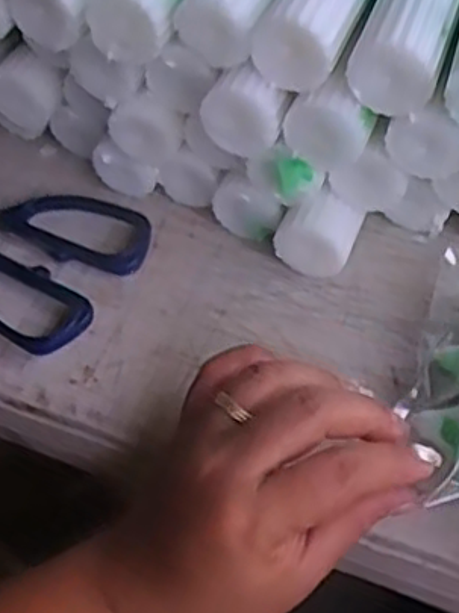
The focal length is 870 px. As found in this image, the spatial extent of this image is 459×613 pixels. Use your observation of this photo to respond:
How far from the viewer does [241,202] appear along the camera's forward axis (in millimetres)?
393

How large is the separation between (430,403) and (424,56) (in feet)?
0.430

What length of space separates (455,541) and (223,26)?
0.714 feet

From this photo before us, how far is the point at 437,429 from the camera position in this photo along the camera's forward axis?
0.332 meters

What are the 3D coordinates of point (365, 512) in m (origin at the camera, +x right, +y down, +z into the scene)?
(0.051, 0.077, 0.321)

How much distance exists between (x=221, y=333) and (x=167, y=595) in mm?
129

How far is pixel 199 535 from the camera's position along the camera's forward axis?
0.952 feet

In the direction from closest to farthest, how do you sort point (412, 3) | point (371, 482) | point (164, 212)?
1. point (371, 482)
2. point (412, 3)
3. point (164, 212)

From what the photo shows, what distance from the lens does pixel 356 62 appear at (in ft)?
1.085

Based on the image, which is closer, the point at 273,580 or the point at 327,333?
the point at 273,580

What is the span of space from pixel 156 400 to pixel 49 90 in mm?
163

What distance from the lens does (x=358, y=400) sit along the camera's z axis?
30.6cm

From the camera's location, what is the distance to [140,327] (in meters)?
0.393

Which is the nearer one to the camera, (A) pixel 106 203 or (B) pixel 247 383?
(B) pixel 247 383

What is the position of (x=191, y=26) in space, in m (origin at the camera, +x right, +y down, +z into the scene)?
(-0.015, -0.112, 0.350)

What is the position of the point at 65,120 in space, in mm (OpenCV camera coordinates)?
(-82, -94, 438)

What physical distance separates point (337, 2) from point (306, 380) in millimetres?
148

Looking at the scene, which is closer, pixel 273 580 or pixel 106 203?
pixel 273 580

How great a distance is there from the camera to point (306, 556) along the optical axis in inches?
12.24

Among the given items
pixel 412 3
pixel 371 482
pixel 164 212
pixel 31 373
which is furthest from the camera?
pixel 164 212

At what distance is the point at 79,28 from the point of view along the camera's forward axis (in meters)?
0.365

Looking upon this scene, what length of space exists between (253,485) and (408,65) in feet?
0.533

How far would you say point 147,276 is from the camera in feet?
1.345
